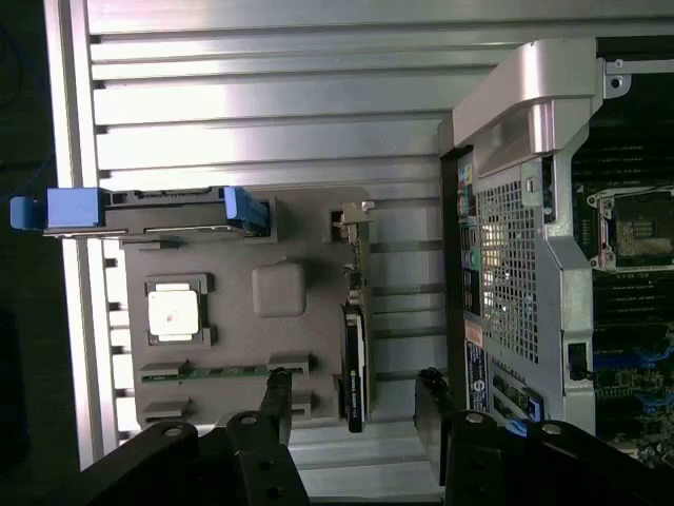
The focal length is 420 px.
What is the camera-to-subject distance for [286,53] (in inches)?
14.65

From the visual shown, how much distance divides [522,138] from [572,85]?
36 millimetres

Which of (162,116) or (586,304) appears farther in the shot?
(162,116)

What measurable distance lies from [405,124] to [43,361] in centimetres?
133.0

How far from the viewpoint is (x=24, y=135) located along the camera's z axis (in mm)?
1193

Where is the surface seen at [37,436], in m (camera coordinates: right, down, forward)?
(-0.897, 0.537, 1.230)

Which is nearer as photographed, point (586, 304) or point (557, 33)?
point (586, 304)

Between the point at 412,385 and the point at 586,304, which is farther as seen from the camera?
the point at 412,385

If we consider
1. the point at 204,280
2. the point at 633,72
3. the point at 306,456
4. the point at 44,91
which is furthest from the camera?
the point at 44,91

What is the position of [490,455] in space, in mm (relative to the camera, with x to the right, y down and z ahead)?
(32, 41, 86)

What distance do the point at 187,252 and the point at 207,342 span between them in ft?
0.265

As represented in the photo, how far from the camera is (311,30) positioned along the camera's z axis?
37.2 centimetres

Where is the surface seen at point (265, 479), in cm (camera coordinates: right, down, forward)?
(-1.3, 4.2, 7.7)

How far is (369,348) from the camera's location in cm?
37.2

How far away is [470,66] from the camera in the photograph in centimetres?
37.6

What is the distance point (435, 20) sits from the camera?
0.374 m

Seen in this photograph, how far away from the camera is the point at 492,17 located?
0.375 m

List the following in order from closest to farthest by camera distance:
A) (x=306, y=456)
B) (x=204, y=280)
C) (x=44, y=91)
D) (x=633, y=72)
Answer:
(x=633, y=72) < (x=204, y=280) < (x=306, y=456) < (x=44, y=91)

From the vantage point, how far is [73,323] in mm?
374

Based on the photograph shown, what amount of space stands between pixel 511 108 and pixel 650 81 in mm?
80

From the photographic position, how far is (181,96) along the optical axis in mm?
371

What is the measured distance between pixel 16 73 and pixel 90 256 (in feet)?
3.946

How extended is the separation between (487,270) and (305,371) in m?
0.169
